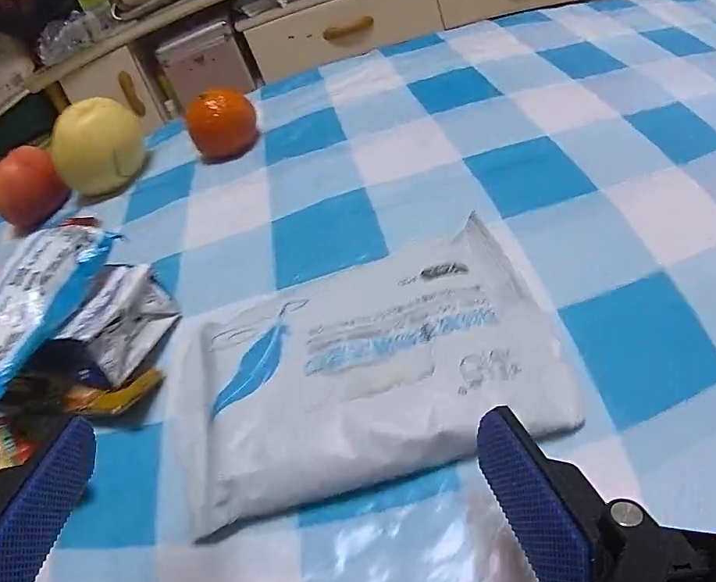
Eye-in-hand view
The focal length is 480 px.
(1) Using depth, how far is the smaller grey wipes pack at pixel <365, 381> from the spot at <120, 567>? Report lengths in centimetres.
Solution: They're about 12.0 cm apart.
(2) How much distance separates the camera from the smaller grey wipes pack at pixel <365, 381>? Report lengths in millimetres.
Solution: Approximately 159 mm.
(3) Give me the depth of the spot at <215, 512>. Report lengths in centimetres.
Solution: 14.8 cm.
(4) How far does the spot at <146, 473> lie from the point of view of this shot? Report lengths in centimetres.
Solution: Depth: 17.5 cm.
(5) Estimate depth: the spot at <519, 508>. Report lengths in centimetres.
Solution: Close to 9.2 cm.
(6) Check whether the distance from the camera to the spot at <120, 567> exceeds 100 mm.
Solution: yes
